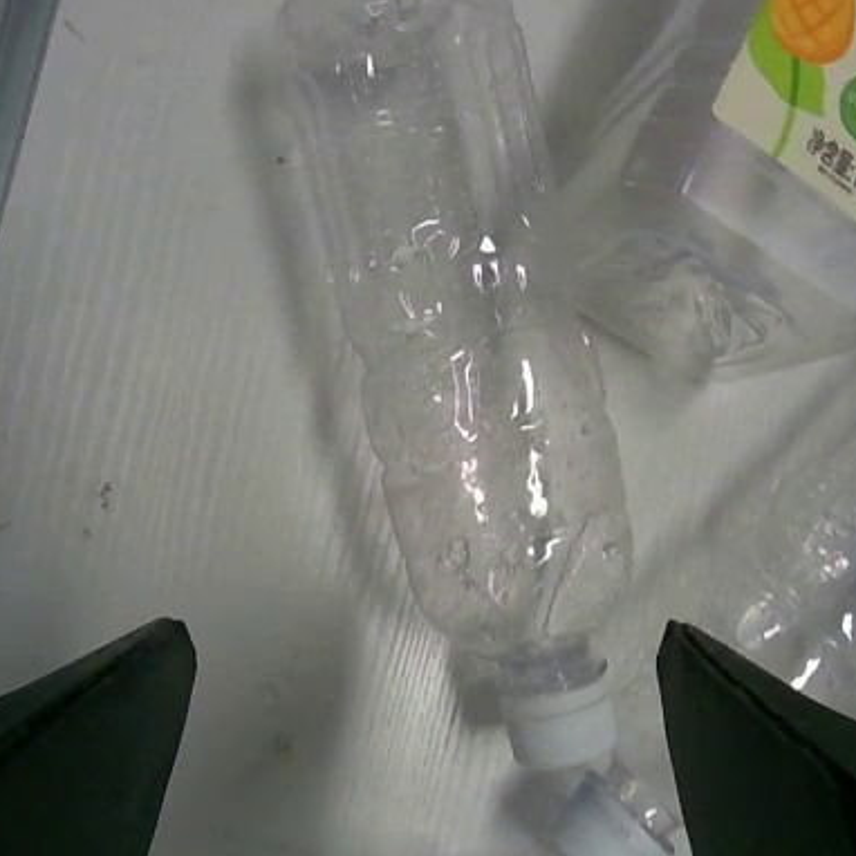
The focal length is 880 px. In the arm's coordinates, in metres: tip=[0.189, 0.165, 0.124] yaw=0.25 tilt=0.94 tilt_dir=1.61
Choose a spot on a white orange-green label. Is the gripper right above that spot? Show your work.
White orange-green label: at (830, 79)
Where the gripper would land: (331, 612)
Gap right in the image: about 0.105 m
Gap up in the image: about 0.130 m
Image right, in the arm's axes = (cos(yaw), sin(yaw)) = (cos(0.25), sin(0.25)) = (0.969, 0.247)
Image up, in the arm's axes = (-sin(yaw), cos(yaw)) = (-0.247, 0.969)
Move = gap right * image right + gap up * image up = 0.105 * (0.969, 0.247) + 0.130 * (-0.247, 0.969) = (0.070, 0.152) m
Target = tip + move = (0.189, 0.165) + (0.070, 0.152) = (0.259, 0.317) m
Distance to move = sqrt(0.070^2 + 0.152^2) = 0.167 m
Lined up (within 0.02 m)? 0.167 >= 0.02, so no
